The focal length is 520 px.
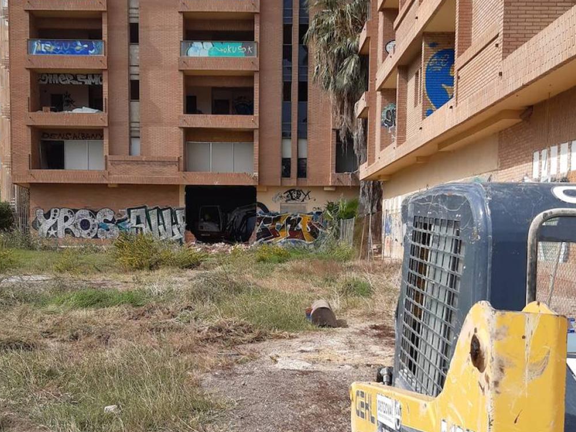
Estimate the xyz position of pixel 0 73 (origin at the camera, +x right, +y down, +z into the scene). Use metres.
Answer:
(-17.75, -8.78, 31.76)

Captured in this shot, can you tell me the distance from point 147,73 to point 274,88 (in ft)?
23.5

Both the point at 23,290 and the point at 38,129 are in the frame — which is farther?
the point at 38,129

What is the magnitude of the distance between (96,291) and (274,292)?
3545mm

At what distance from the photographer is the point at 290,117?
2989 cm

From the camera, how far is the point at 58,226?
29423mm

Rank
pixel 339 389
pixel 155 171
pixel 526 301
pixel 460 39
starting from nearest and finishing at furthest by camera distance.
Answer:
pixel 526 301 < pixel 339 389 < pixel 460 39 < pixel 155 171

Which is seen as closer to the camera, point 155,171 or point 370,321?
point 370,321

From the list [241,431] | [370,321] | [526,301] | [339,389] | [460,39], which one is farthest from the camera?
[460,39]

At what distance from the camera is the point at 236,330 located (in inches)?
298

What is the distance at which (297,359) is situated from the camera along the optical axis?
6.45m

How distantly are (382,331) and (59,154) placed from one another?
2760 cm

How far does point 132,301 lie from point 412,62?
11.4m

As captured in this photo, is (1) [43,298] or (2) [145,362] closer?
(2) [145,362]

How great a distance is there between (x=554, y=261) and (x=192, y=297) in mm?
8294

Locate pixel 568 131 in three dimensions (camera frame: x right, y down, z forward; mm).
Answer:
(3929, -1177, 7453)

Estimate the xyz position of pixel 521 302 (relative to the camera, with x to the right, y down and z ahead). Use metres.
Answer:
(0.78, 0.29, 1.78)

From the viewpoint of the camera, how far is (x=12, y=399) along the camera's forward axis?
4718mm

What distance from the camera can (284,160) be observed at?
30022mm

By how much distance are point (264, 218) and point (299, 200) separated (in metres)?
2.24

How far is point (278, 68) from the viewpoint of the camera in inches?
1165

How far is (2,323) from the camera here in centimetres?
806

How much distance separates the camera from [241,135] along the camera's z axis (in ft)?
98.7
